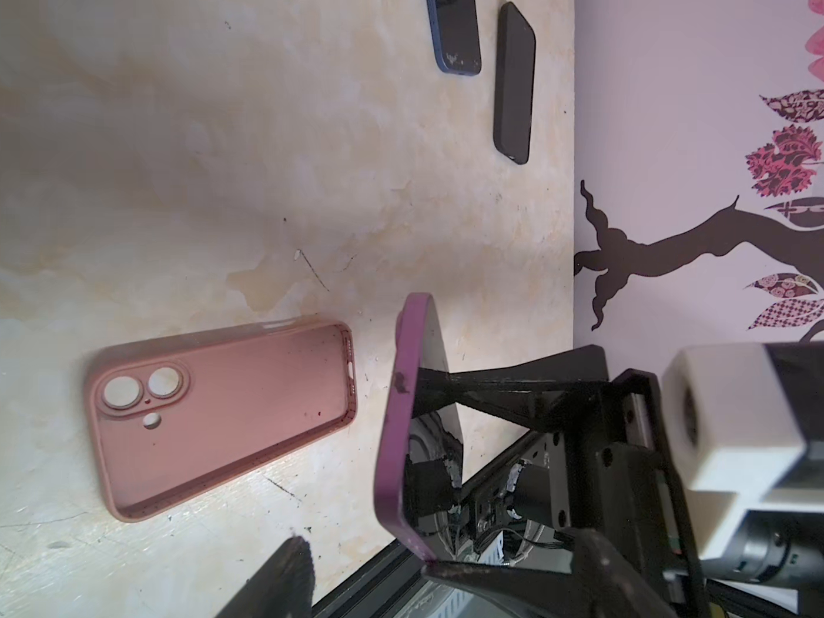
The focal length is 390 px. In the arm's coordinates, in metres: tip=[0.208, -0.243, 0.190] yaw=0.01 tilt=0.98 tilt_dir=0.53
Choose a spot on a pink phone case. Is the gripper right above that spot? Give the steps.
Pink phone case: pixel (263, 395)
Where the gripper would land: (159, 433)
Gap right in the picture: about 0.055 m
Gap up in the picture: about 0.011 m
Picture right, in the arm's axes = (cos(yaw), sin(yaw)) = (cos(0.01), sin(0.01)) = (1.000, 0.010)
Picture up, in the arm's axes = (-sin(yaw), cos(yaw)) = (-0.010, 1.000)
Move = gap right * picture right + gap up * picture up = 0.055 * (1.000, 0.010) + 0.011 * (-0.010, 1.000) = (0.055, 0.012) m
New position = tip + move = (0.208, -0.243) + (0.055, 0.012) = (0.263, -0.231) m
Length of the move = sqrt(0.055^2 + 0.012^2) = 0.056 m
Lined up (within 0.02 m)? 0.056 >= 0.02, so no
